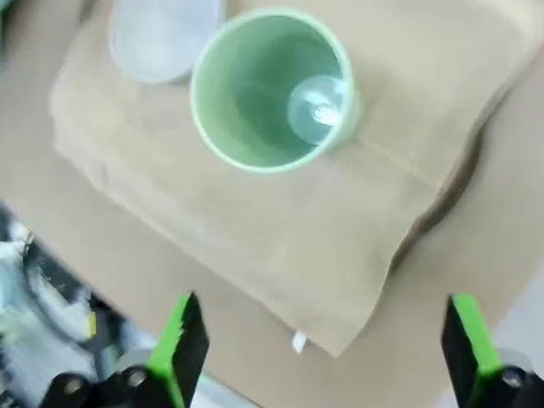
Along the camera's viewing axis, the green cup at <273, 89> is 32.8 centimetres out.
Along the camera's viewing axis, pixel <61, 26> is 46.4 centimetres out.
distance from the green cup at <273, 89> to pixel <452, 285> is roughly 23.1 centimetres
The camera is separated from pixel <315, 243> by 38.8 centimetres.
